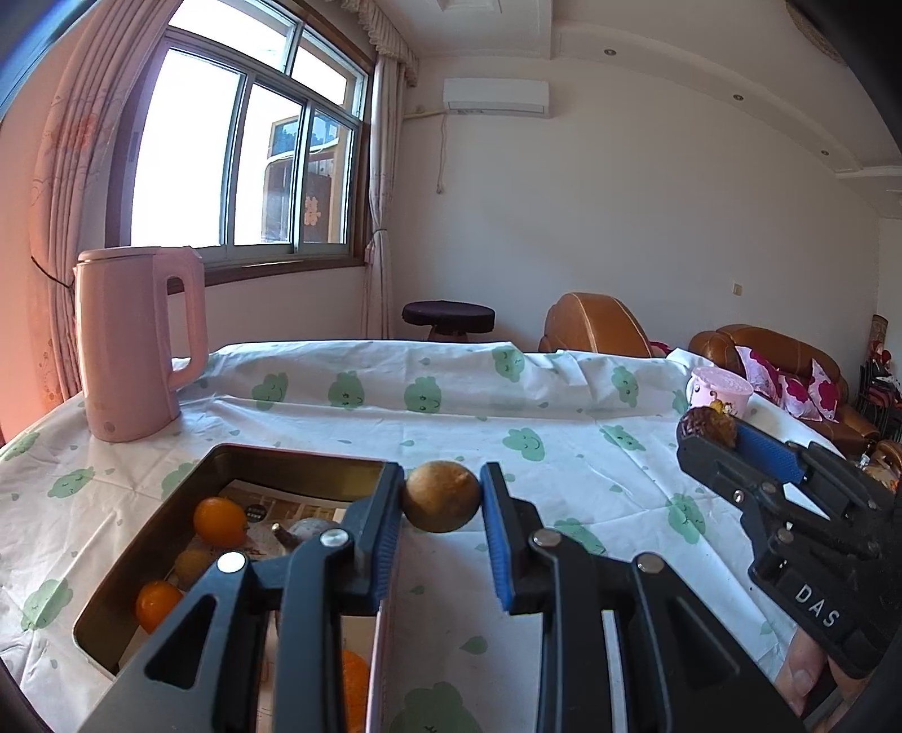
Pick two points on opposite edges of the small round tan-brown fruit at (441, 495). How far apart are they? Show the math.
Physical size ~ 2.4 cm
Endpoints: (441, 460), (441, 532)
Apparent size = 532 - 460 = 72 px
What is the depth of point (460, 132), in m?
2.091
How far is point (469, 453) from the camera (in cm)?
33.0
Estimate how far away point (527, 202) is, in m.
2.186
